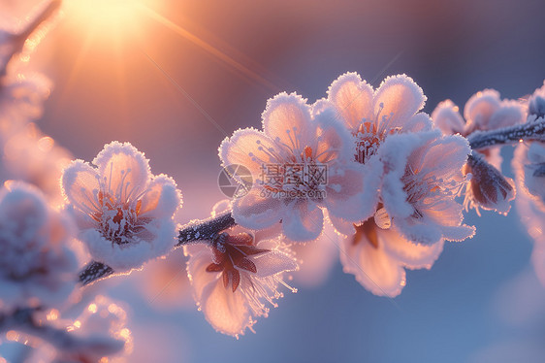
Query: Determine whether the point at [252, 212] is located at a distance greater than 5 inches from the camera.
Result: No.
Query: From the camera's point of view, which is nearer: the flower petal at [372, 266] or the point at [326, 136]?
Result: The point at [326, 136].
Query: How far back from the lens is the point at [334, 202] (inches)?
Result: ~2.5 inches.
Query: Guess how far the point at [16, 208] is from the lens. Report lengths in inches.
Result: ~1.9 inches.
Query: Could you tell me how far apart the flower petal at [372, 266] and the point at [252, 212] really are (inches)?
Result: ~1.4 inches.
